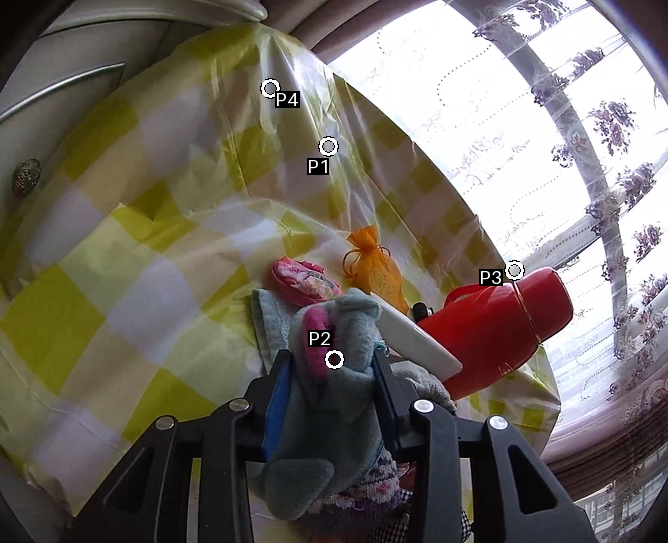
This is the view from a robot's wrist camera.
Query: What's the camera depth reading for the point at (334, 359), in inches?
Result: 4.4 in or so.
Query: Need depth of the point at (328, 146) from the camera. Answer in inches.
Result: The camera is 12.1 in from the point at (328, 146).
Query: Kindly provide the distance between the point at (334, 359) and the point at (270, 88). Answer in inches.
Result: The distance is about 8.9 in.
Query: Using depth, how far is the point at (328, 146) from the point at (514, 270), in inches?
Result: Looks like 23.3 in.
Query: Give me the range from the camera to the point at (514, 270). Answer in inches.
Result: Looks like 22.6 in.
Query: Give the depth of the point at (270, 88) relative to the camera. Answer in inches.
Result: Roughly 6.9 in from the viewpoint.
